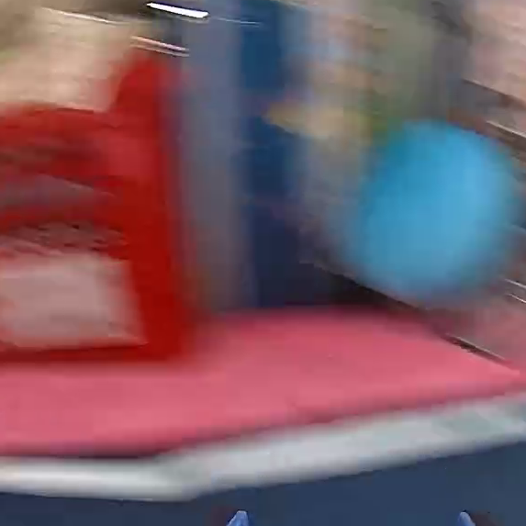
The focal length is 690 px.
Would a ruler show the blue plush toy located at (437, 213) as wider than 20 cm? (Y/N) N.
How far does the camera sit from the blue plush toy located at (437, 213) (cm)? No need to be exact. The depth is 28 cm.
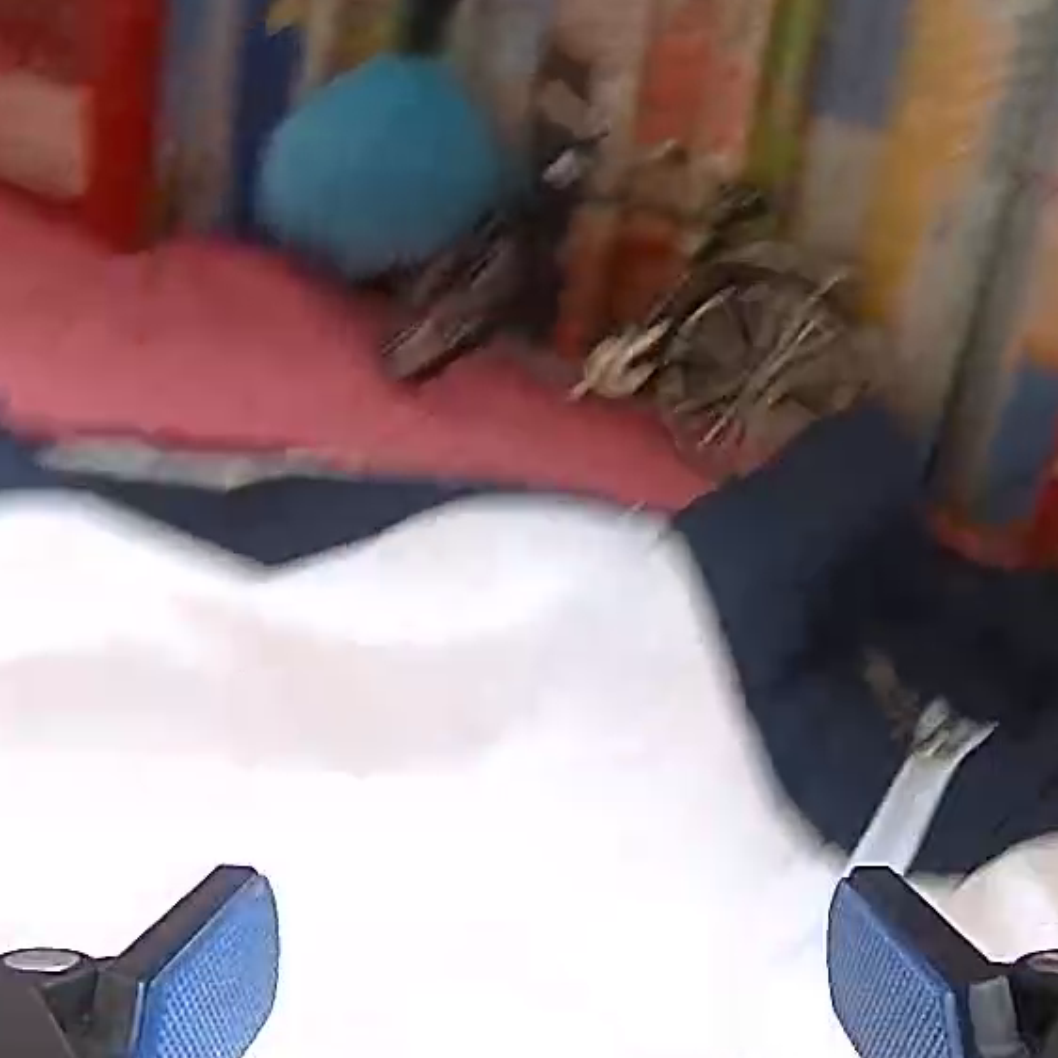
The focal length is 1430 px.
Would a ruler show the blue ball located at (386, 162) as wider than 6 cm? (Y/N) Y.
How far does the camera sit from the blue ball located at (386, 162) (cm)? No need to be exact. The depth is 43 cm.
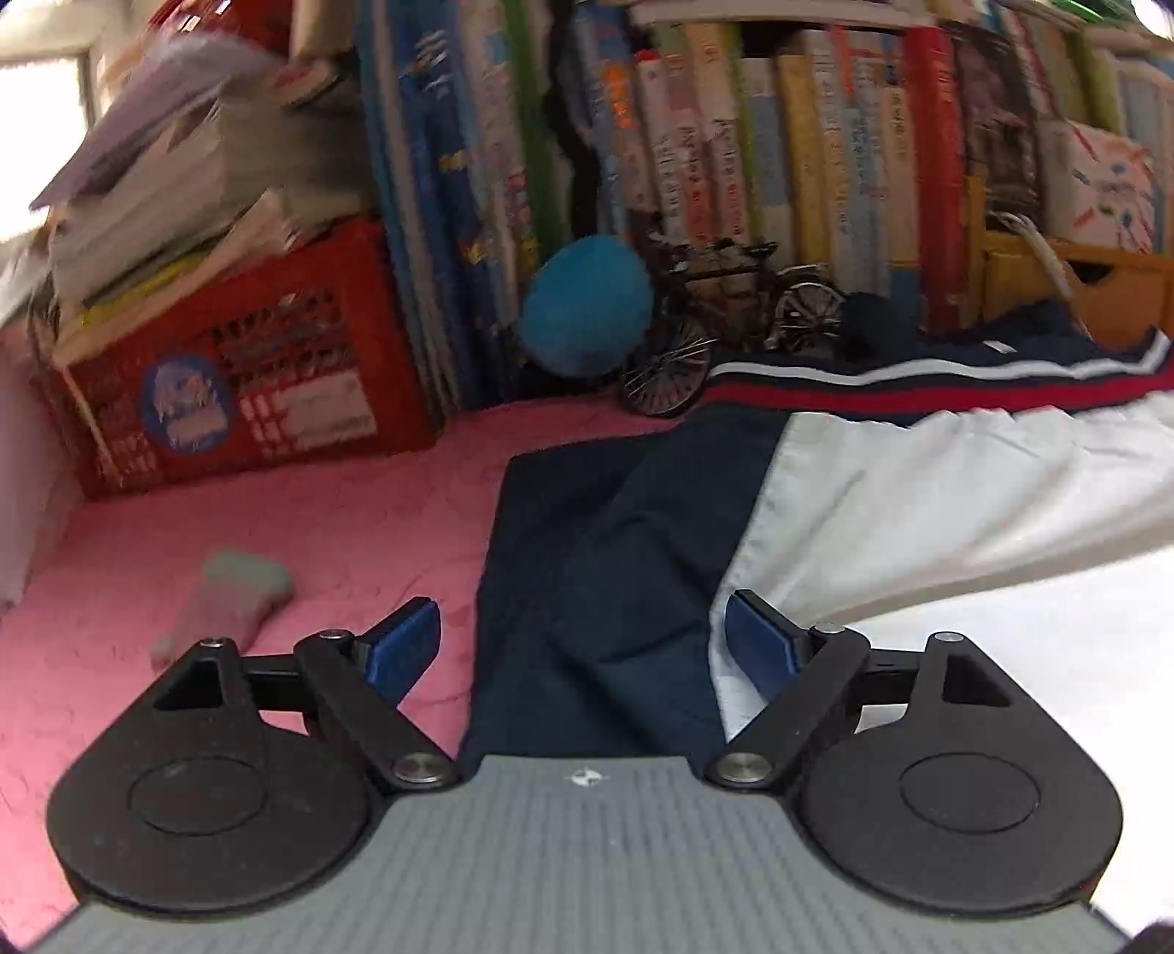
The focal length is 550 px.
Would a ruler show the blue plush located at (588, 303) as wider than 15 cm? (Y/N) N.
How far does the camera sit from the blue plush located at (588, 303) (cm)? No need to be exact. The depth is 26 cm.
